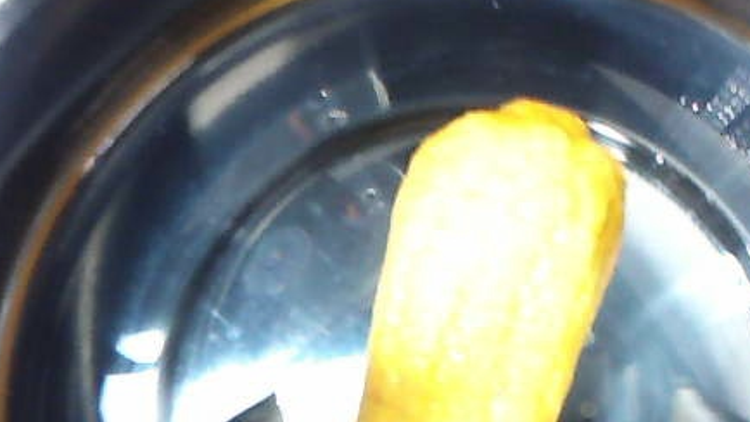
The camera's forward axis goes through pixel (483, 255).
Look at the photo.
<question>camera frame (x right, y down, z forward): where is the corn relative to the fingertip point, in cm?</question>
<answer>(0.1, -0.2, -1.6)</answer>
